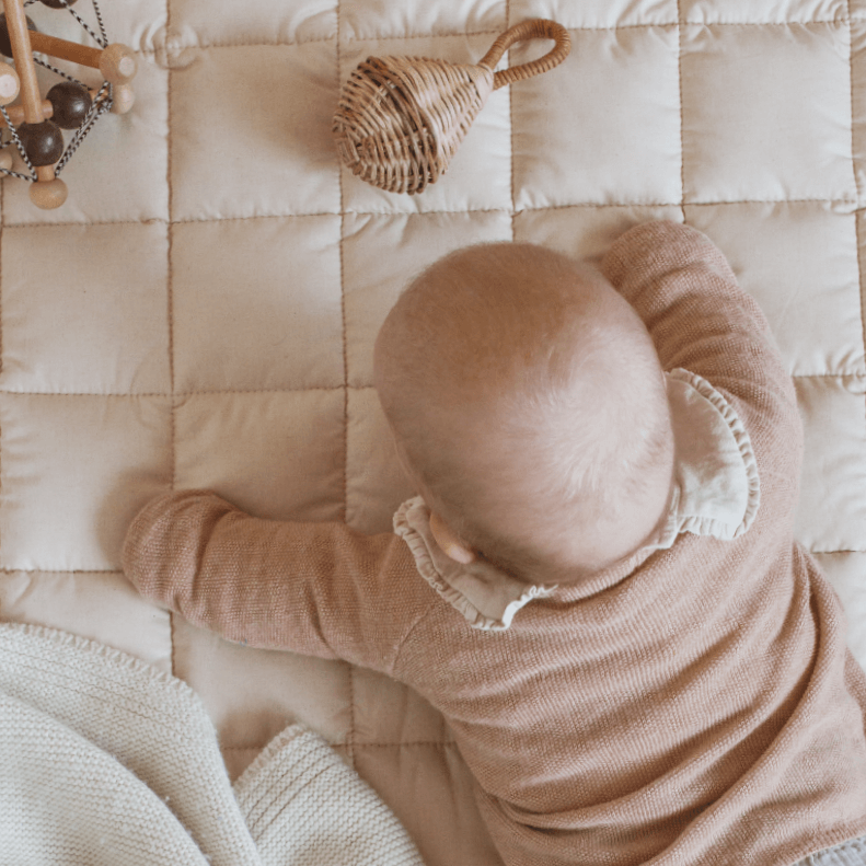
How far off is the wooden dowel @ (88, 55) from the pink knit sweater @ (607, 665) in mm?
approximately 397 mm
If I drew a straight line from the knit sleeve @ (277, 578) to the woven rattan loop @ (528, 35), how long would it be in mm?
approximately 303 mm
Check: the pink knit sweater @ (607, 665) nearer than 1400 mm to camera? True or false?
true
